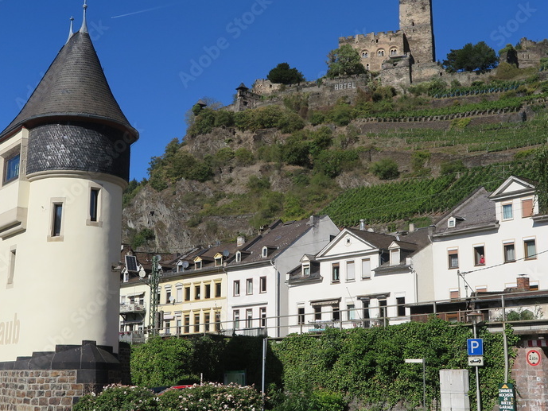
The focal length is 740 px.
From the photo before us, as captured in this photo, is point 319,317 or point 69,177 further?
point 319,317

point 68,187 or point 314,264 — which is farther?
point 314,264

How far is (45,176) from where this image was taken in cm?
2621

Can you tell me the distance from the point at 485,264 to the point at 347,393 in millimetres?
13306

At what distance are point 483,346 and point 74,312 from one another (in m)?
14.1

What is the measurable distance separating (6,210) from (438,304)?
18863 millimetres

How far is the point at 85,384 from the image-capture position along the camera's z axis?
24140 mm

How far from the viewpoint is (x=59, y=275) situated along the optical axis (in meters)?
25.3

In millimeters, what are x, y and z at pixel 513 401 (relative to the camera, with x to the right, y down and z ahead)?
(7786, 6364, 24087)

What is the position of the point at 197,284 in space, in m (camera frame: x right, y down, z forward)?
(-5.78, 5.96, 55.86)

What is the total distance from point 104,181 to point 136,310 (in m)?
34.2

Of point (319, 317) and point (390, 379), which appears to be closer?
point (390, 379)

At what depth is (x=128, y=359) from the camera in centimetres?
2656

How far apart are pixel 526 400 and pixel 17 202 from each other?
18.8m

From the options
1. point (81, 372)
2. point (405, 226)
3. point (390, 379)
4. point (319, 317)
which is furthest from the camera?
point (405, 226)

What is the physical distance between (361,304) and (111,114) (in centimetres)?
2244

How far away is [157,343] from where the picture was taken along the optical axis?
3893cm

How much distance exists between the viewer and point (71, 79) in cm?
2729

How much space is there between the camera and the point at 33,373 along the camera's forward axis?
24.3 m

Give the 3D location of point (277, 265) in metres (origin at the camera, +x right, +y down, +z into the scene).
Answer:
(0.21, 4.01, 49.59)

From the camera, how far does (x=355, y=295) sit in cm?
4449

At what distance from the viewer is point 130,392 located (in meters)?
21.8

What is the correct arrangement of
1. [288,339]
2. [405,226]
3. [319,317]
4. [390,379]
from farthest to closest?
[405,226] > [319,317] > [288,339] > [390,379]
